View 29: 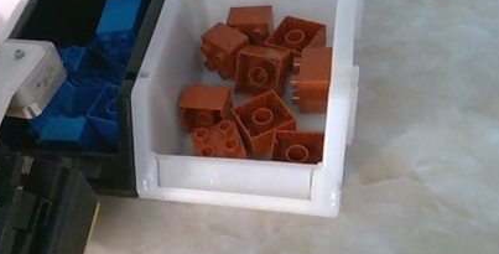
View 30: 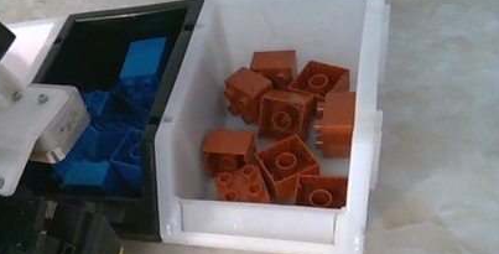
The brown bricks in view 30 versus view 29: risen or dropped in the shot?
Dropped

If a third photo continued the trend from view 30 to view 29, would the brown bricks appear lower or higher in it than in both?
Higher

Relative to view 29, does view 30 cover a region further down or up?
Up

